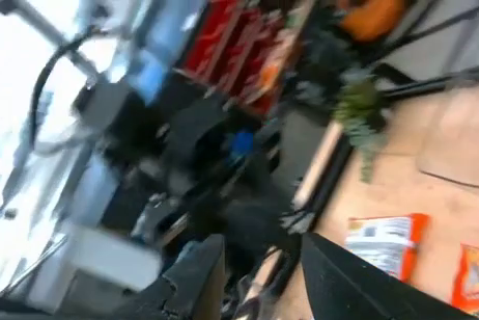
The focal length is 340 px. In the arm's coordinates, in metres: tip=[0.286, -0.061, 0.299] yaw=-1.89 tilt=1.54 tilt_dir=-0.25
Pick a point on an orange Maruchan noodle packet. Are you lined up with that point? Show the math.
Orange Maruchan noodle packet: at (384, 239)
Spot straight below the gripper: right of the image
Offset right in the image ≈ -0.091 m
Offset up in the image ≈ 0.317 m
Image right, in the arm's axes = (cos(yaw), sin(yaw)) = (cos(-1.89), sin(-1.89)) = (-0.314, -0.949)
Image up, in the arm's axes = (-sin(yaw), cos(yaw)) = (0.949, -0.314)
Move = offset right × image right + offset up × image up = -0.091 × (-0.314, -0.949) + 0.317 × (0.949, -0.314) = (0.329, -0.013) m
New position = tip + move = (0.286, -0.061) + (0.329, -0.013) = (0.615, -0.074) m
Distance to move = √(0.329² + (-0.013)²) = 0.329 m
Lined up (within 0.02 m)? 0.329 ≥ 0.02, so no
